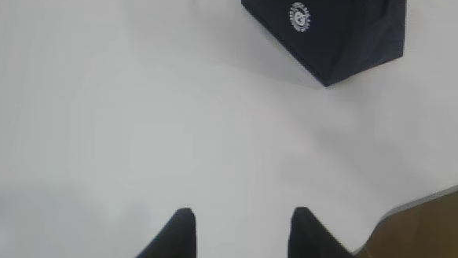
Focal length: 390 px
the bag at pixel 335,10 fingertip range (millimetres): 336
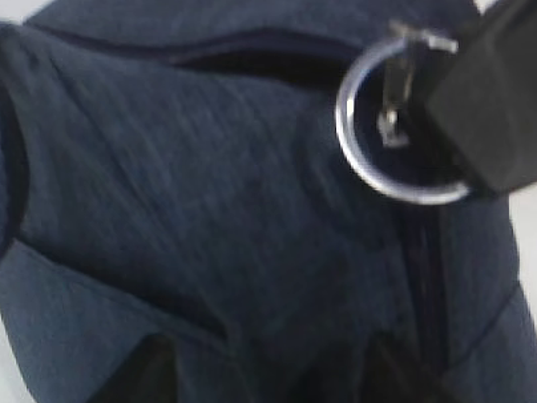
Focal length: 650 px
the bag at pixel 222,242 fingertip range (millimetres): 27
